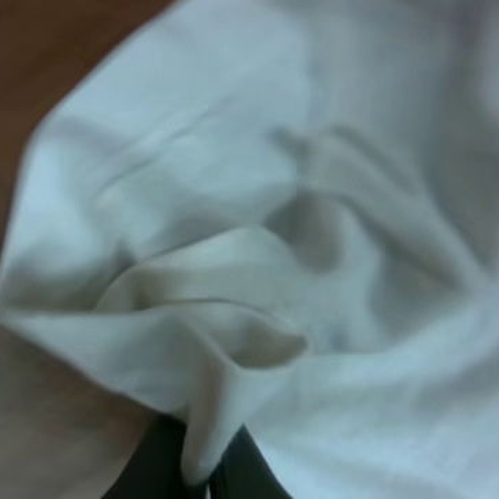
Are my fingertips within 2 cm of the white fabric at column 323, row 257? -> no
